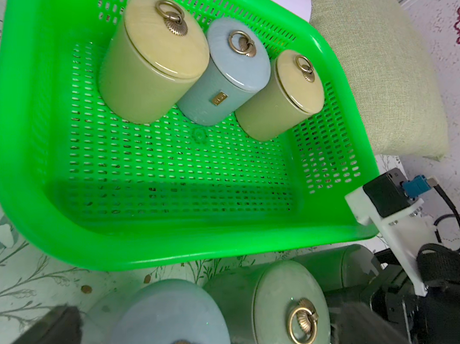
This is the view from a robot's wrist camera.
> If the blue-grey lid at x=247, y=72 and the tea canister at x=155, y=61 were both pushed leftward across the camera's view, which of the tea canister or the blue-grey lid would be in the lead?
the tea canister
> A box must be placed so both the tea canister and the blue-grey lid are to its right in the image. Which one should it sit just beside, the blue-grey lid or the tea canister?
the tea canister
